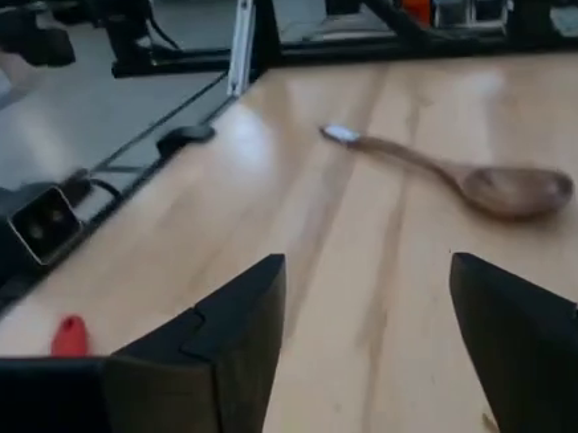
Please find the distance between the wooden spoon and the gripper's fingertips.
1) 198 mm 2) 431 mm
1) 198 mm
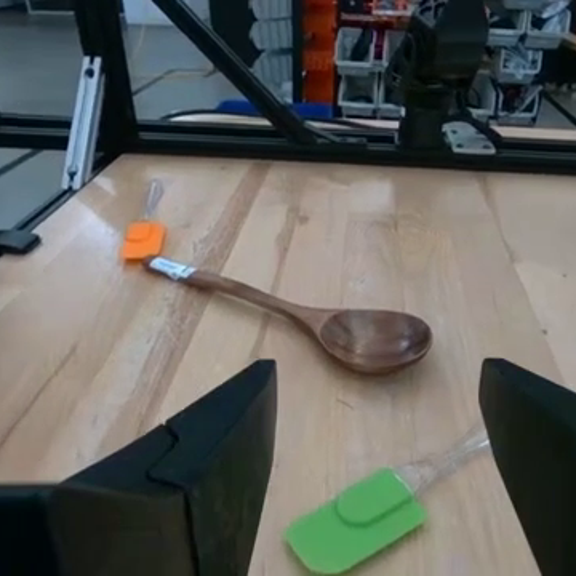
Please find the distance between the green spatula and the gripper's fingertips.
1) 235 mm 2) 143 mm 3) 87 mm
2) 143 mm
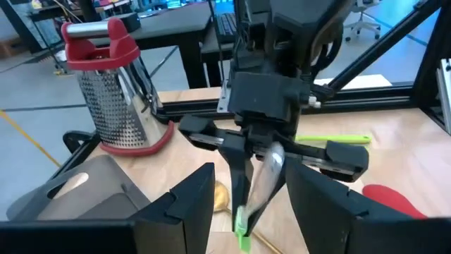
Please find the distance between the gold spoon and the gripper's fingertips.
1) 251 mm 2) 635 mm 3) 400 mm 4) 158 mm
1) 251 mm
